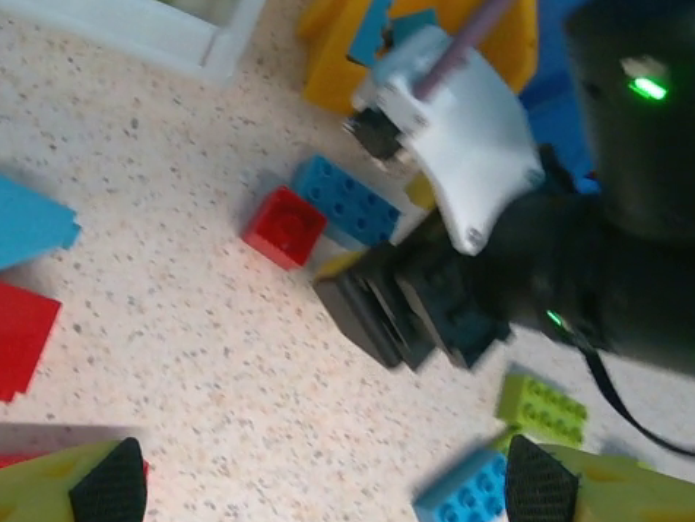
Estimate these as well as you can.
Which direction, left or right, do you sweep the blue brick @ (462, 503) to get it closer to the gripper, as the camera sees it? left
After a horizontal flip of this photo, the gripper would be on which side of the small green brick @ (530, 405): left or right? right
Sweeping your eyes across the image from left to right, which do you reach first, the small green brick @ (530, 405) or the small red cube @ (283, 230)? the small red cube
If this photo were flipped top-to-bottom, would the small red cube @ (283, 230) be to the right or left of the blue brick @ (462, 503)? left
